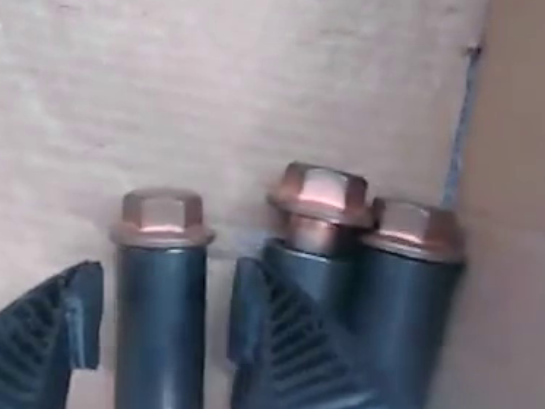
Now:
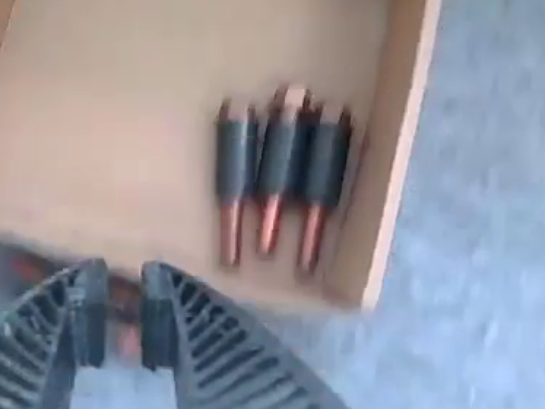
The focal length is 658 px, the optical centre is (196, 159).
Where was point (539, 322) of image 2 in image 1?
out of view
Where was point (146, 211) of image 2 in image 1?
out of view
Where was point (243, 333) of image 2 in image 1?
on the gripper
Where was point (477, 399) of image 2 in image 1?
out of view
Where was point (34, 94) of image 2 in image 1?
out of view
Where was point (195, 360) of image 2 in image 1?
on the gripper
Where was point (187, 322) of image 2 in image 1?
on the gripper
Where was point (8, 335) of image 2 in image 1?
on the gripper
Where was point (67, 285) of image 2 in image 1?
on the gripper
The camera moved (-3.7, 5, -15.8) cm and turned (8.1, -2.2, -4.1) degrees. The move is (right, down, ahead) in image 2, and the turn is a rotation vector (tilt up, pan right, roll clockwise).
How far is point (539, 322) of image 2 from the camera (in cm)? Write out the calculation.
Match in image 1: out of view, so can't triangulate
Depth by eye ≈ 26.9 cm
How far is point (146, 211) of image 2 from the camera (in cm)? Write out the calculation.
Match in image 1: out of view, so can't triangulate
Depth by eye ≈ 29.9 cm
